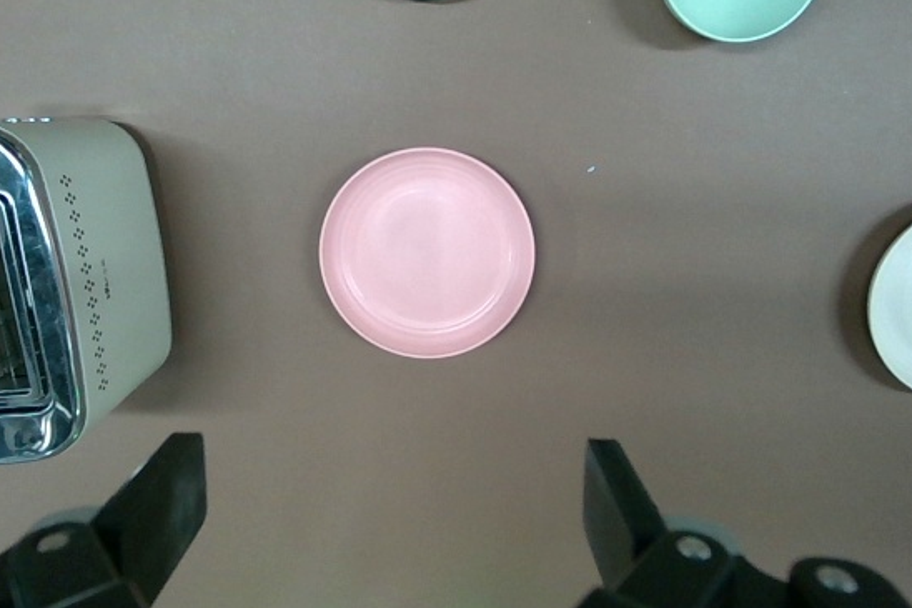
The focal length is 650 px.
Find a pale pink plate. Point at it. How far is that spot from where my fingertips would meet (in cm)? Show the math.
Where the fingertips would meet: at (395, 474), depth ≈ 16.4 cm
Pale pink plate: at (426, 250), depth ≈ 61.8 cm
Ahead = object depth - fingertip depth = 61.8 - 16.4 = 45.4 cm
Right of the fingertips ≈ 0.1 cm
Down from the fingertips ≈ -4.3 cm
Distance = √(ahead² + right² + down²) = √(45.4² + 0.1² + (-4.3)²) = 45.6 cm
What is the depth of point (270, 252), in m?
0.622
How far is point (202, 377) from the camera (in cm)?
64.5
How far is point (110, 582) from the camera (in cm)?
8.8
